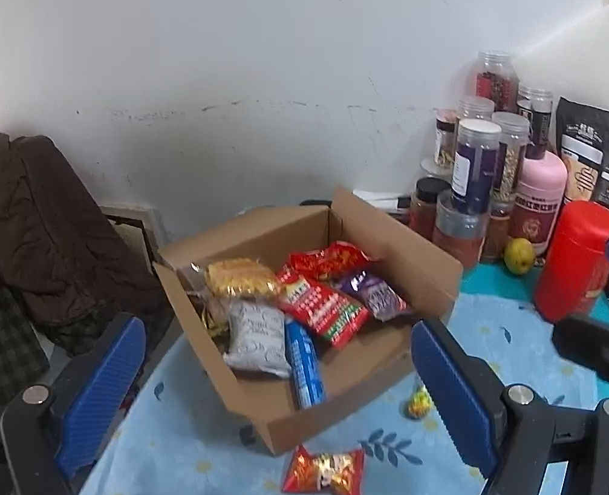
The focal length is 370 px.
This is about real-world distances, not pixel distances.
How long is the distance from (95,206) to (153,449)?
2.316 ft

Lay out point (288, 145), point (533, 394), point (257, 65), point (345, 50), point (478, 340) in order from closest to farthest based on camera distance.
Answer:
point (533, 394)
point (478, 340)
point (345, 50)
point (257, 65)
point (288, 145)

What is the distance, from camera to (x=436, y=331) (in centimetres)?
10.4

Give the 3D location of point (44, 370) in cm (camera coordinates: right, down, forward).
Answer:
(-53.2, 27.3, 60.7)

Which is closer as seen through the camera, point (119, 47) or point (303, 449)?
point (303, 449)

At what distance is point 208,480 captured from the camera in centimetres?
30.0

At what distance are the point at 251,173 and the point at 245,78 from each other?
21.0 cm

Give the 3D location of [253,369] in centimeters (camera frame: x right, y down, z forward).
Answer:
(-5.3, 13.1, 38.0)

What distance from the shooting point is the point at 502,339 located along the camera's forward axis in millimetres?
423

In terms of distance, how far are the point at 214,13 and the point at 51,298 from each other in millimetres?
684

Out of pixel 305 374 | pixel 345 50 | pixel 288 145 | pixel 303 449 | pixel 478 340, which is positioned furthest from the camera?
pixel 288 145

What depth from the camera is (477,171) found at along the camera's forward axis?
1.404ft

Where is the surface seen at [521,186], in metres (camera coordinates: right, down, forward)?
(0.333, -0.085, 0.494)

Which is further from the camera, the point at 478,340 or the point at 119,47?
the point at 119,47

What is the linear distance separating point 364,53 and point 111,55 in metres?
0.586

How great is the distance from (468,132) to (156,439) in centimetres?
49.7

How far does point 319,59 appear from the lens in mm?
600

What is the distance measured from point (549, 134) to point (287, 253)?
0.480 meters

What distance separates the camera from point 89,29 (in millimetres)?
671

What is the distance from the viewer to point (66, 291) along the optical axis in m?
0.705

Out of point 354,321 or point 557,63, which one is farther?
point 557,63

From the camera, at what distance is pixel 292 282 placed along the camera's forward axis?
46.2cm

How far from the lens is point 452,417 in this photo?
0.085 metres
